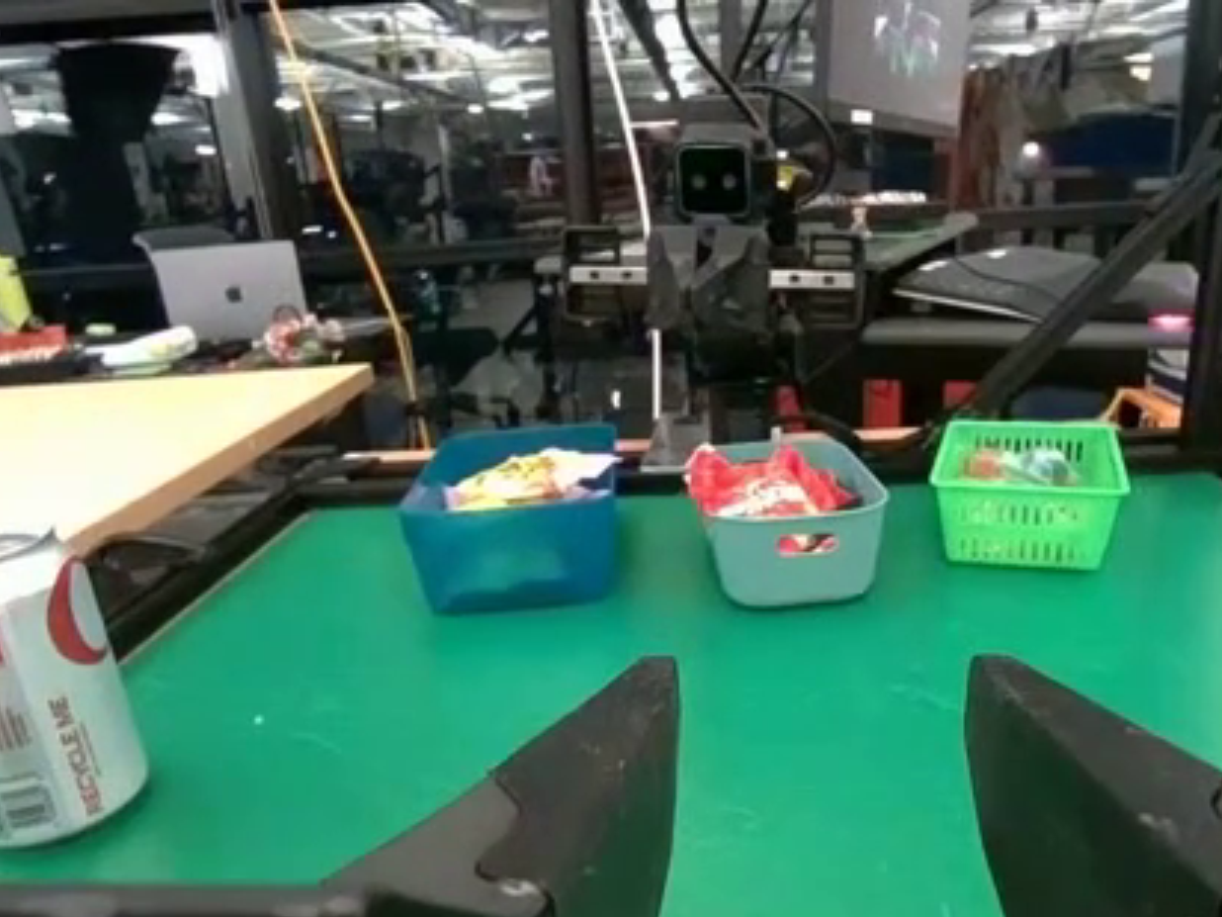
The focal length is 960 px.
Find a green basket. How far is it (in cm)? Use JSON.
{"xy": [1015, 523], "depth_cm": 57.5}
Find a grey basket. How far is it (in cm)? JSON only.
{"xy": [772, 580], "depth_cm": 54.0}
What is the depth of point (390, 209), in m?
3.042
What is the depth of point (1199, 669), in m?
0.465
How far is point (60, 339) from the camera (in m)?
1.988
